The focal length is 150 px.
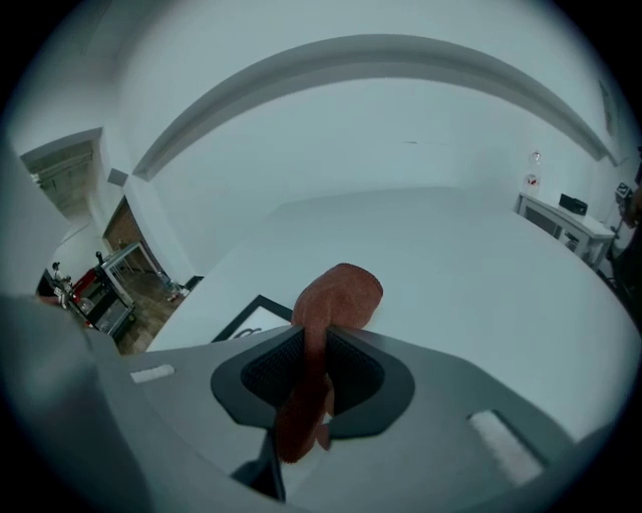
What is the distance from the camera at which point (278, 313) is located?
0.631 ft

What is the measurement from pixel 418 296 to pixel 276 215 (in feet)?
1.86

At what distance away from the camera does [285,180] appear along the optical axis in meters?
0.78

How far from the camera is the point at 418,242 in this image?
0.910ft

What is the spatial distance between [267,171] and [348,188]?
460 millimetres

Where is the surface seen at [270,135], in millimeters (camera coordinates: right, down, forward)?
(-262, -610, 657)

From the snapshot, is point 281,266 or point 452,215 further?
point 452,215

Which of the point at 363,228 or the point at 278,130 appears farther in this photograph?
the point at 278,130

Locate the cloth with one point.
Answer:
(336, 296)

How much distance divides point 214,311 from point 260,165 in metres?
0.81

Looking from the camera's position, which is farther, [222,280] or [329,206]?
[329,206]

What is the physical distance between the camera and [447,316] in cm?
14.6

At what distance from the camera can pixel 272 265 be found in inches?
12.02

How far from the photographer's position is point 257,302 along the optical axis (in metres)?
0.22

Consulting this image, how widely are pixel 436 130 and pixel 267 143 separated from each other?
858 millimetres

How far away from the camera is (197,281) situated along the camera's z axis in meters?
1.46

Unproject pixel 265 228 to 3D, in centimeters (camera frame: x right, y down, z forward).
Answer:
(-18.8, -7.9, 49.8)

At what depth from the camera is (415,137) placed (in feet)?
1.79
